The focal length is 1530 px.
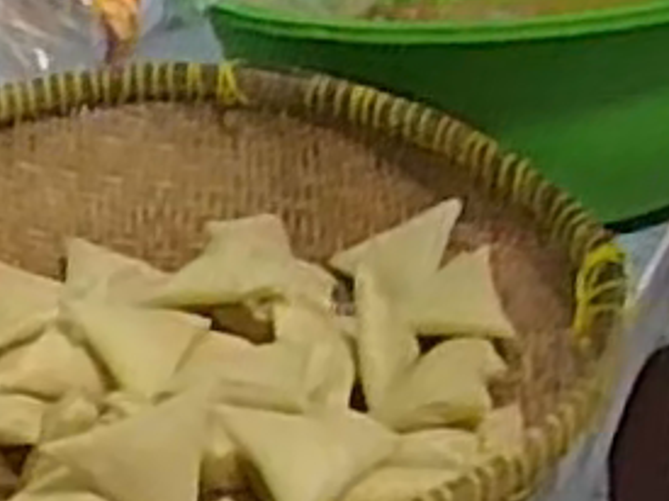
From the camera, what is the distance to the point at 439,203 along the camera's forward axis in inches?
34.36

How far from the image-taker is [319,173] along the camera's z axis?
0.902m

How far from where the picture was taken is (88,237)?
0.911m

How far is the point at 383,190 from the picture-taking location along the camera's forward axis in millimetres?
887

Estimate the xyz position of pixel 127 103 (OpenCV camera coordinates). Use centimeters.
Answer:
(-12.5, -8.9, 92.2)

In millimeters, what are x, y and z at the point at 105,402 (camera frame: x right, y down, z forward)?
(-107, 71, 710)

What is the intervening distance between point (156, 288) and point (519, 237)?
0.195 metres

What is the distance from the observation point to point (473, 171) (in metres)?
0.854

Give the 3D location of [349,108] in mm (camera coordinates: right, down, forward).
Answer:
(7, -81, 890)

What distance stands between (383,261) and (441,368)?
0.113 meters

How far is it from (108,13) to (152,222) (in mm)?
583

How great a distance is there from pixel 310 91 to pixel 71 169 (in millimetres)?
151

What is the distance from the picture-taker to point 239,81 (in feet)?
2.979

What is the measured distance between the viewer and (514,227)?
843 millimetres

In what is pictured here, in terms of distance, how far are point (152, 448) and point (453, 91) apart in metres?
0.531

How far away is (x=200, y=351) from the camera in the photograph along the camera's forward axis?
76.5 centimetres

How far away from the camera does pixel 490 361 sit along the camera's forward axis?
77.3cm
